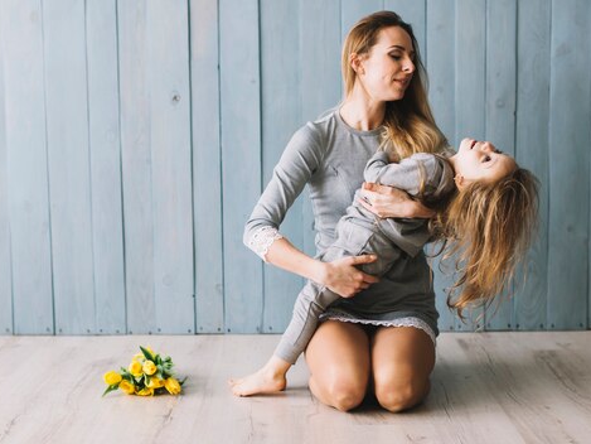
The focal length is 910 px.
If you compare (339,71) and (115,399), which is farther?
(339,71)

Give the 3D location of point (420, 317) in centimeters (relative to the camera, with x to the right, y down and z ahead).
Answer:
(34, 26, 251)

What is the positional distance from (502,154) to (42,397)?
1369 mm

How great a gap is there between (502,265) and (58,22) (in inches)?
64.8

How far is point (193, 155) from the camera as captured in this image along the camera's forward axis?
3.03 meters

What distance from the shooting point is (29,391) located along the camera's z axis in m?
2.50

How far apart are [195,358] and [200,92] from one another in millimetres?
867

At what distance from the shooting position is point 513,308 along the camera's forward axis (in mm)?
3085

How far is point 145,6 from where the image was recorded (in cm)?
298

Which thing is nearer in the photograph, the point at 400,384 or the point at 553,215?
the point at 400,384

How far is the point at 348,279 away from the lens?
7.73 ft

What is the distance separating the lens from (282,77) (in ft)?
9.82

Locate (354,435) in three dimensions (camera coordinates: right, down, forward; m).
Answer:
(0.14, 0.51, 2.18)

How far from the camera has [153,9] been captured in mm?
2981

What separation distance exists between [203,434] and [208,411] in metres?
0.16

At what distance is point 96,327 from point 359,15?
1.36m

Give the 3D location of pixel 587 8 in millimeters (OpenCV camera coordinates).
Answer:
(948, -692, 2976)

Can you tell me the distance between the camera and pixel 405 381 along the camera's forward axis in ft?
7.56

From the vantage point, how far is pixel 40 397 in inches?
96.4

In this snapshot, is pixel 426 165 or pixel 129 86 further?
pixel 129 86

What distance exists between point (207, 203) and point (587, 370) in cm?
130
